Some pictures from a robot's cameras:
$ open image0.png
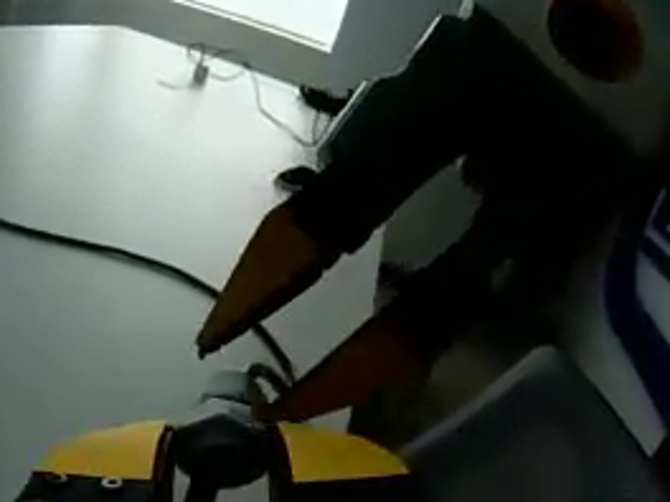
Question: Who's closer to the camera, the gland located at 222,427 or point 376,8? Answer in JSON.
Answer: {"answer": "gland located at 222,427"}

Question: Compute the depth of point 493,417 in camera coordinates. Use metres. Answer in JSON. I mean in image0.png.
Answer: {"answer_m": 0.35}

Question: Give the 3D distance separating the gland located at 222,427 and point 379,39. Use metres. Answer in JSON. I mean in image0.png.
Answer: {"answer_m": 2.27}

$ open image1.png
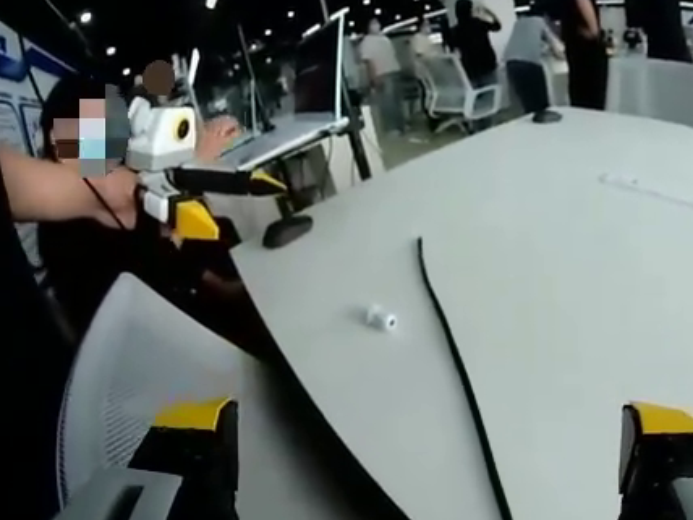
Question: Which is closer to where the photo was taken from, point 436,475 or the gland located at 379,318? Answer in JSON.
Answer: {"answer": "point 436,475"}

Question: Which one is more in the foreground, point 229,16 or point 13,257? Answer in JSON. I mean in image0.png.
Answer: {"answer": "point 13,257"}

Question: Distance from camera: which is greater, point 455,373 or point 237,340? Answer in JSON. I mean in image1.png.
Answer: {"answer": "point 237,340"}

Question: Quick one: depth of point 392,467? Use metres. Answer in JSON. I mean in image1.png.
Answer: {"answer_m": 0.22}

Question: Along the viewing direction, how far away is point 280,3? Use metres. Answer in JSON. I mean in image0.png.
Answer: {"answer_m": 2.26}

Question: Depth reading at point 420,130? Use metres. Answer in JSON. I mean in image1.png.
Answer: {"answer_m": 4.11}

